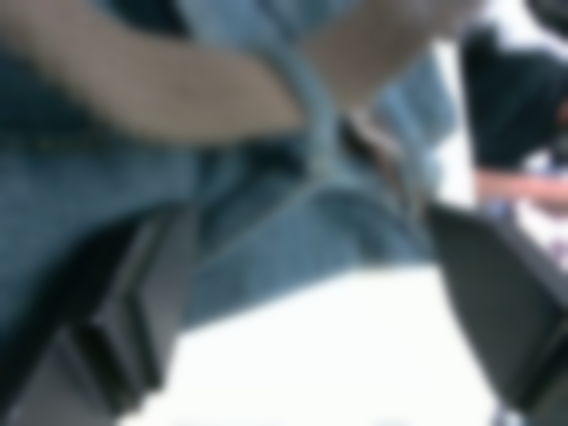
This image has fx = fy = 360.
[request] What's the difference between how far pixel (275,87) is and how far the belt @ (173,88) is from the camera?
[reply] Estimated 0.022m.
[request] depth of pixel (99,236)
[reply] Around 0.075m.
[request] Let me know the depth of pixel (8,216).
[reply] It's 0.066m away.
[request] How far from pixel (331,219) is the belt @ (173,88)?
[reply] 0.088m
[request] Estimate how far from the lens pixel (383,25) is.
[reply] Roughly 0.111m from the viewpoint.
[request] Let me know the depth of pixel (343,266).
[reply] Close to 0.149m.
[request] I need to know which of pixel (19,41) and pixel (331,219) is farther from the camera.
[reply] Pixel (331,219) is deeper.
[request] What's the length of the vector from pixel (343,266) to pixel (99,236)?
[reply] Close to 0.099m.
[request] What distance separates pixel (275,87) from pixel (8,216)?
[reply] Somewhere around 0.069m.
